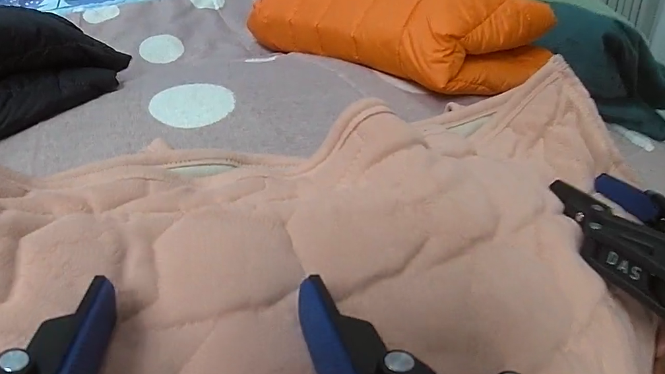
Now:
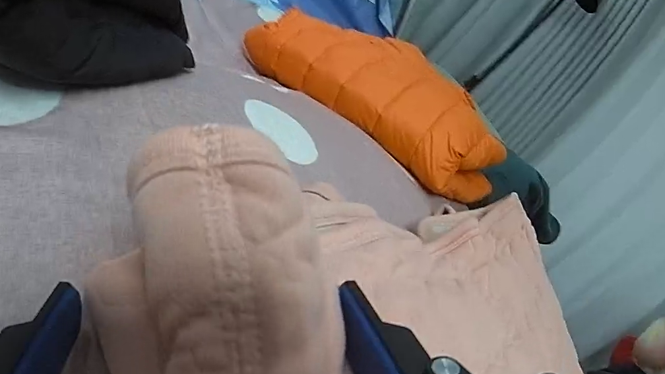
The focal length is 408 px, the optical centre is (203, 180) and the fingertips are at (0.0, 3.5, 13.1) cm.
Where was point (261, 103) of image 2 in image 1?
[183, 86]
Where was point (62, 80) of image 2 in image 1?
out of view
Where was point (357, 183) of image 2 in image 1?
[284, 122]
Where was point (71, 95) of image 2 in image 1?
out of view
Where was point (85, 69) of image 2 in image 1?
out of view
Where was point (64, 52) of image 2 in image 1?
out of view
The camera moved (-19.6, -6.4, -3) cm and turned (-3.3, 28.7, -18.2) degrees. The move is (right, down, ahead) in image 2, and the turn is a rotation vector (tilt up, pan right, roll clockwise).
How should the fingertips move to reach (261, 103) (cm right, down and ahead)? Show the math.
In image 1: (183, 86)
Lens distortion: small
Corrected for the turn = (183, 86) rotated by (3.3, -28.7, 18.2) degrees = (-2, 7)
Shift in x = -2 - 261 = -263 px
Pixels from centre = -2 - 203 = -205 px
Depth = (focal length * move right - pixels from centre * move ahead) / shift = (408 * (-19.6) - (-205) * (-3)) / (-263) = (-7996.8 - 615) / (-263) = -8611.8 / (-263) = 32.7 cm
Right of the camera ≈ 4.8 cm
Down from the camera ≈ -6.4 cm
From the fingertips = (right, down, depth) - fingertips = (4.8, -6.4, 32.7) - (0.0, 3.5, 13.1) = (4.8, -9.9, 19.6) cm
Between the fingers? no
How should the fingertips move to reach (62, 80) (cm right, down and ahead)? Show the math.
In image 1: out of view, so can't triangulate
Depth ≈ 18.8 cm
Right of the camera ≈ -7.0 cm
Down from the camera ≈ -4.9 cm
From the fingertips = (right, down, depth) - fingertips = (-7.0, -4.9, 18.8) - (0.0, 3.5, 13.1) = (-7.0, -8.4, 5.7) cm
Between the fingers? no
